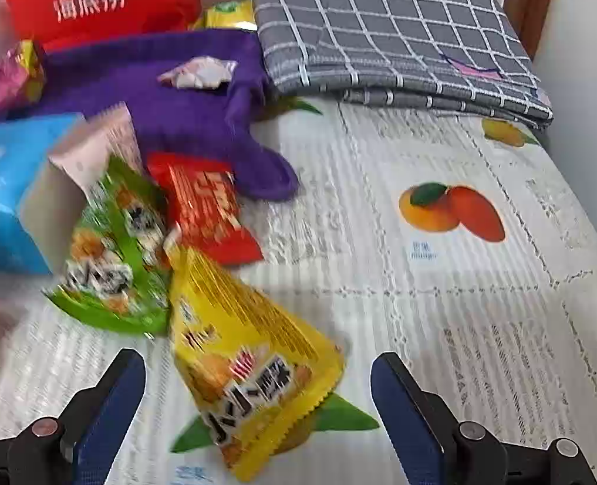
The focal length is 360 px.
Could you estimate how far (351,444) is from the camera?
0.442ft

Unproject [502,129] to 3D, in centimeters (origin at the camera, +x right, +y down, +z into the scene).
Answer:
(21.6, -11.9, 32.3)

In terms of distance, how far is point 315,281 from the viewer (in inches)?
7.37

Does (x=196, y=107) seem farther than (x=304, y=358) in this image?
Yes

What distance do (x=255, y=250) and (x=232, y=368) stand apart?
86mm

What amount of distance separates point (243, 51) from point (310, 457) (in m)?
0.34

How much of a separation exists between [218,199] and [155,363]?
0.09 metres

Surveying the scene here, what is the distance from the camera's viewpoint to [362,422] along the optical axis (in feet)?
0.46

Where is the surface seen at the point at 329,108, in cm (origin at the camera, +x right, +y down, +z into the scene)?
(2.8, -11.5, 29.7)

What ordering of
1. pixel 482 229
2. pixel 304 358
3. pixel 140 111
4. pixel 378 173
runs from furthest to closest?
pixel 140 111 → pixel 378 173 → pixel 482 229 → pixel 304 358

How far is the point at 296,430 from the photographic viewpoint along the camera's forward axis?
137 millimetres

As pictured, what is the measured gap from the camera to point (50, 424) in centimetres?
5.9

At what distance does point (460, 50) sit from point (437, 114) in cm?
12.1

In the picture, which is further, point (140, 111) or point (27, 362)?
point (140, 111)

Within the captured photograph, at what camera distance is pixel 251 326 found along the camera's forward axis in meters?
0.12

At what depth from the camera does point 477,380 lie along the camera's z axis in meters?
0.16

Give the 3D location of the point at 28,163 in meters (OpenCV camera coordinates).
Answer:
(-0.142, -0.045, 0.150)

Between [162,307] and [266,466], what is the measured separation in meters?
0.09

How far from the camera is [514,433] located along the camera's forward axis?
0.14 m

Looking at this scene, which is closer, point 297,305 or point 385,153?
point 297,305

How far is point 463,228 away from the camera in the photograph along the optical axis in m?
0.22

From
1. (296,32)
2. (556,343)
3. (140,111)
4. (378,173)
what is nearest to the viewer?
(556,343)

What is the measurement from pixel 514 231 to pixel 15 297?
1.073 feet
